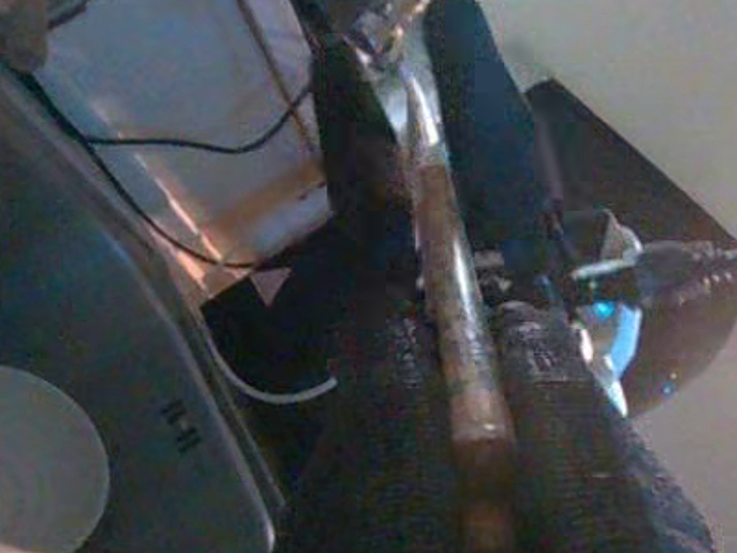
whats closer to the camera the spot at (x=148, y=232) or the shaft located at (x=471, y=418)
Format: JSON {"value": "shaft located at (x=471, y=418)"}
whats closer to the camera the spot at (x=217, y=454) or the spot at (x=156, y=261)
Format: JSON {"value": "spot at (x=217, y=454)"}
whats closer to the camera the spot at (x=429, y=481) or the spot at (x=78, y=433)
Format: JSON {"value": "spot at (x=429, y=481)"}
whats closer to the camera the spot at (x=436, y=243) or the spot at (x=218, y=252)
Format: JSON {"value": "spot at (x=436, y=243)"}
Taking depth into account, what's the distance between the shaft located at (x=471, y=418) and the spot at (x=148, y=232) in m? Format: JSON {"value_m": 0.713}
